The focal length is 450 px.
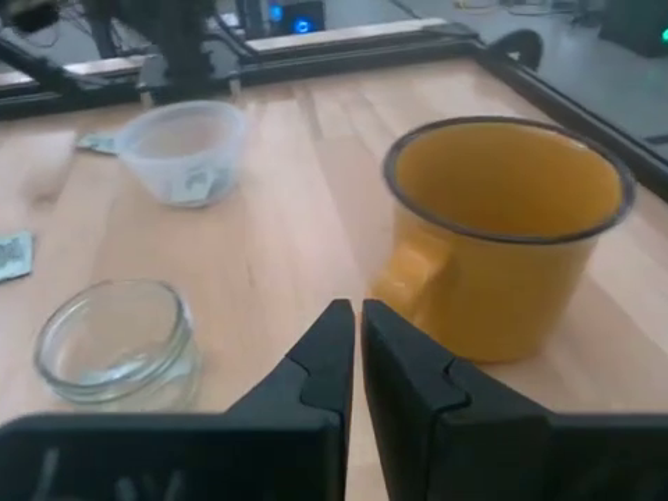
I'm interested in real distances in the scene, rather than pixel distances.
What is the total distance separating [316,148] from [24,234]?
25.7cm

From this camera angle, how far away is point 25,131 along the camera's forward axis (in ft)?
1.597

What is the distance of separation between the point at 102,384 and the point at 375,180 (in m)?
0.265

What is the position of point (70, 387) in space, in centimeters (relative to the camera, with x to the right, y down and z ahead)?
(-11.0, 5.7, 18.4)

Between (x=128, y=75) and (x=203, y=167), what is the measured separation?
0.987 ft

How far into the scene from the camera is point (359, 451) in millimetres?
210

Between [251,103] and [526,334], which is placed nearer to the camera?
[526,334]

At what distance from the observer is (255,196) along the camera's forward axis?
372mm

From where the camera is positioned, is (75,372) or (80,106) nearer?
(75,372)

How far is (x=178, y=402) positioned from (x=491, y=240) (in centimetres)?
17.2

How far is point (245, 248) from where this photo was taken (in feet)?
1.061

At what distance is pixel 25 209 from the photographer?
37.3 centimetres

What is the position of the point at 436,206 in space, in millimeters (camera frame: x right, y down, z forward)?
(59, -26, 265)

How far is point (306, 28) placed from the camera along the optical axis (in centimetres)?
245.0

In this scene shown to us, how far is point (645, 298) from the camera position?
274 mm

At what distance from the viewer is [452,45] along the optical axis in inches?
22.92

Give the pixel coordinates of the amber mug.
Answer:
(500, 230)
